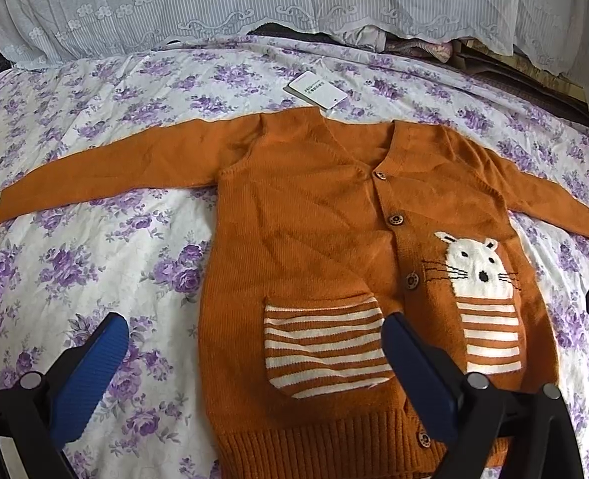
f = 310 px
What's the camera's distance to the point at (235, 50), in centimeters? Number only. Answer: 50.1
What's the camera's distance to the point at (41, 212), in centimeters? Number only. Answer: 22.9
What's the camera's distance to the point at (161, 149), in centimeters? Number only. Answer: 29.3
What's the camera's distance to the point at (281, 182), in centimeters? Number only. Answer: 28.1
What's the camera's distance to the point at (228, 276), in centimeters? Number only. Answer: 21.7
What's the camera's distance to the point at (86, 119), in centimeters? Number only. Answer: 34.8
